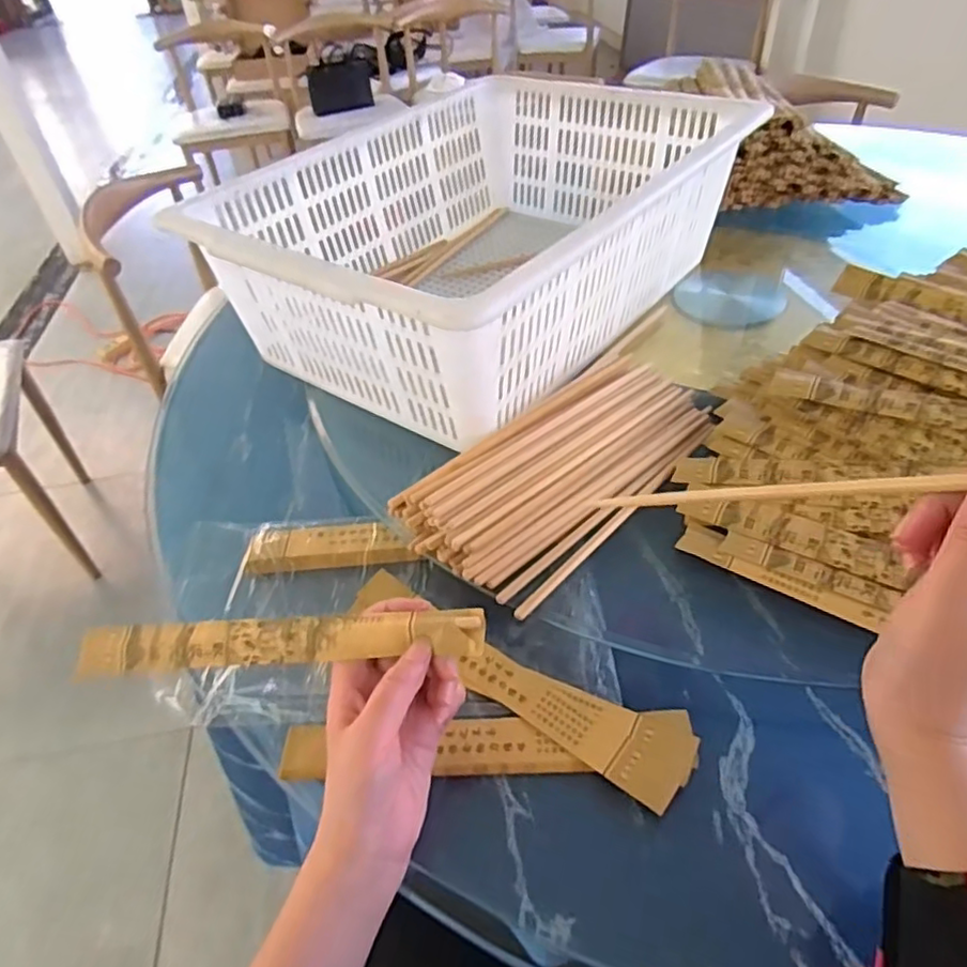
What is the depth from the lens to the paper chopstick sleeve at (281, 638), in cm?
40.2
